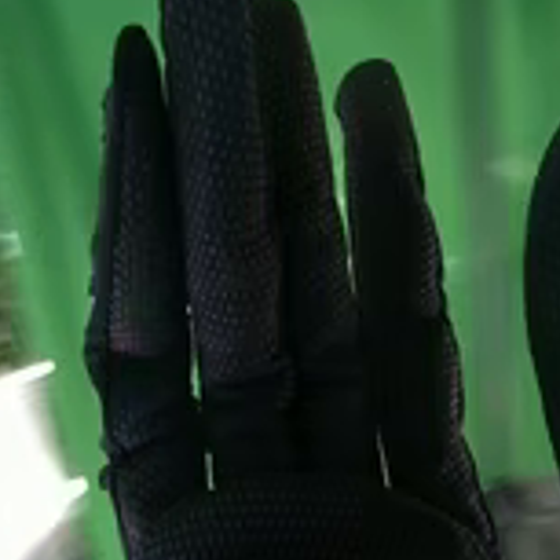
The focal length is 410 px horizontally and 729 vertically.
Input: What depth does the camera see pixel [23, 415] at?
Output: 318.0 cm
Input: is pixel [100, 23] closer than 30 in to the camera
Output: nope
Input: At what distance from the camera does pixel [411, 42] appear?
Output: 113.1 cm
